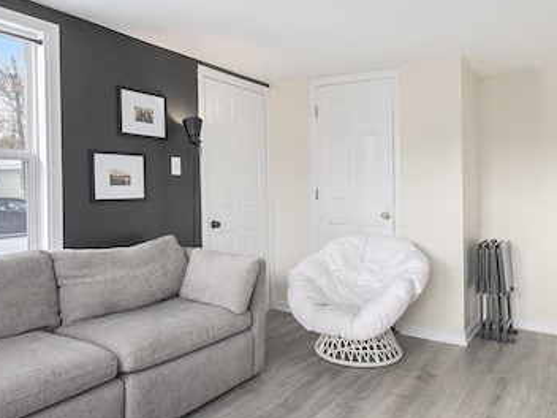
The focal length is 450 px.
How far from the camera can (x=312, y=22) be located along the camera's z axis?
2749 millimetres

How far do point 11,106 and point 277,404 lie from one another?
229cm

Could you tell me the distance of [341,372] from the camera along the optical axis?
3103 millimetres

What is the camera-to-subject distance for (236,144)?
4.13 m

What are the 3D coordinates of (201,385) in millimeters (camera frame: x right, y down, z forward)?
(-408, 947, 2580)

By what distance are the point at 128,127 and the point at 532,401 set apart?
3060 millimetres

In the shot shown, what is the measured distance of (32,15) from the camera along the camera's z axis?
258cm

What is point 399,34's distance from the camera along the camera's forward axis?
2.93 meters

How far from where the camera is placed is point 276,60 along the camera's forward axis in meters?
3.66

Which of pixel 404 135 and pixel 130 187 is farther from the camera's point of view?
pixel 404 135

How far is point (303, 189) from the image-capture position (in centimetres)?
441

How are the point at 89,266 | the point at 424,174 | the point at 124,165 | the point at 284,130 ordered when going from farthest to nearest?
the point at 284,130
the point at 424,174
the point at 124,165
the point at 89,266

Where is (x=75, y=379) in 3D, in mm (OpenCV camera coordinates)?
(-850, 706, 2034)

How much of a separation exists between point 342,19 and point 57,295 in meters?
2.26

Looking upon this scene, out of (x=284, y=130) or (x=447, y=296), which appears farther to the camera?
(x=284, y=130)

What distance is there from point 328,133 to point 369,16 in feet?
5.39

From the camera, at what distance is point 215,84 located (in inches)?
152

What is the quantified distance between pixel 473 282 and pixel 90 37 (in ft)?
11.5

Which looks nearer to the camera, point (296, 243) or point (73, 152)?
point (73, 152)

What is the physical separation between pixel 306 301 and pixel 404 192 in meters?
1.35

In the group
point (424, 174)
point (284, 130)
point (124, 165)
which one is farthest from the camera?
point (284, 130)

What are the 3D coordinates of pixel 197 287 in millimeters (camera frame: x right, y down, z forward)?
(-513, 488, 2982)

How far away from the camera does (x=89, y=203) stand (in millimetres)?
2943
